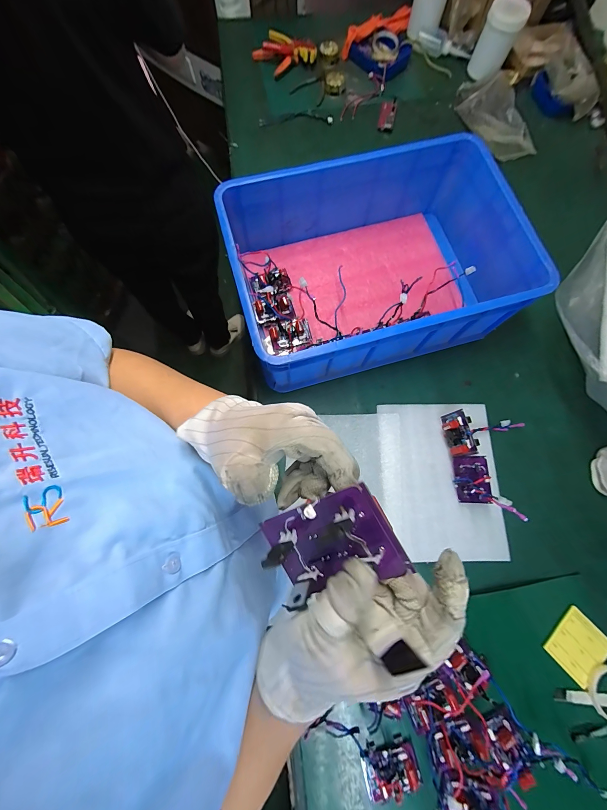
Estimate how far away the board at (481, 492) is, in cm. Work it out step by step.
Endpoints: (475, 455), (522, 522)
Real span ≈ 16.3 cm
Span in the image = sqrt((522 - 475)^2 + (522 - 455)^2) = 82 px
Focal length ≈ 300 px
Distance from the camera = focal length * real span / span in the image = 300 * 16.3 / 82 = 59.6 cm
